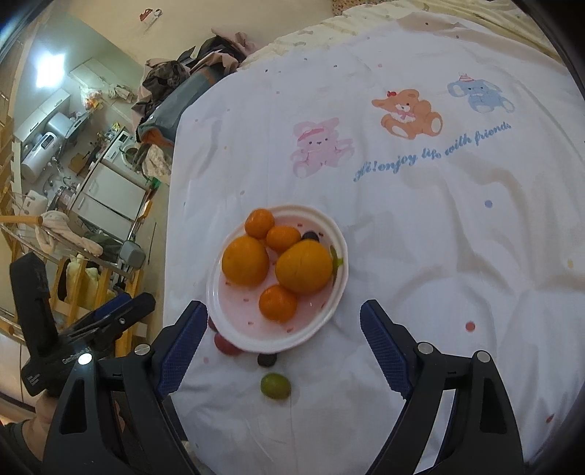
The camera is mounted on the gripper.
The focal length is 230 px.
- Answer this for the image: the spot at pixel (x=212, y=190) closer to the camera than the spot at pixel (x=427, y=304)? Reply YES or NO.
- NO.
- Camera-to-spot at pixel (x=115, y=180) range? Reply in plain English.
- The spot at pixel (x=115, y=180) has a depth from the camera of 201 cm.
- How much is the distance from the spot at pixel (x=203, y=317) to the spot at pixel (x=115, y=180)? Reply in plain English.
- A string stretched from the spot at pixel (x=203, y=317) to the spot at pixel (x=115, y=180) would measure 280 cm.
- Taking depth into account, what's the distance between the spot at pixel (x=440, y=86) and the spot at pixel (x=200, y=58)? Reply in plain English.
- The actual distance between the spot at pixel (x=440, y=86) and the spot at pixel (x=200, y=58) is close to 121 cm.
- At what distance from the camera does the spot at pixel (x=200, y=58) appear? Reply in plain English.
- The spot at pixel (x=200, y=58) appears at a camera distance of 87 cm.
